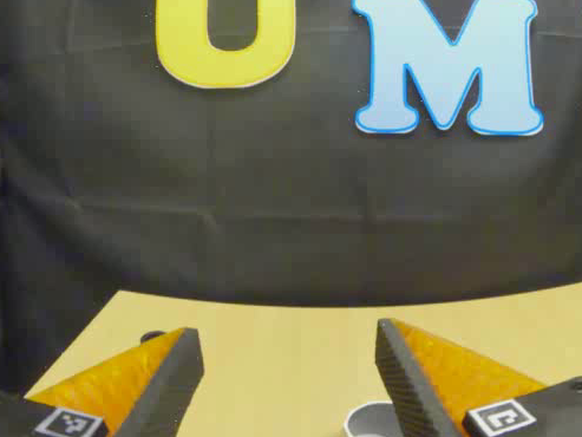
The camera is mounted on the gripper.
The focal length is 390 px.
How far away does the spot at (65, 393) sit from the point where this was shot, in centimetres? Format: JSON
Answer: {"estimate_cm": 8.8}
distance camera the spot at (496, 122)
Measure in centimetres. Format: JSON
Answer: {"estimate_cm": 65.8}
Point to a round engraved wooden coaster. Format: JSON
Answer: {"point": null}
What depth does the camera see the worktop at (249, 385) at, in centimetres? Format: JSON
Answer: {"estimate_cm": 52.0}
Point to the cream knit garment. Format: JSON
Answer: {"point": null}
